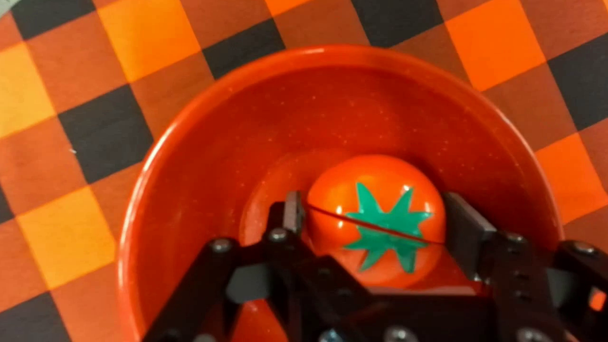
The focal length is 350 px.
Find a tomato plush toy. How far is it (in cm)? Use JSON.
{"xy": [376, 213], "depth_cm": 13.4}
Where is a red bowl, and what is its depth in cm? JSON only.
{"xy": [321, 105], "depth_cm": 14.9}
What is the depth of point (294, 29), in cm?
18.3
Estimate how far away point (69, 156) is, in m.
0.185
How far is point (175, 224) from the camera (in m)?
0.155
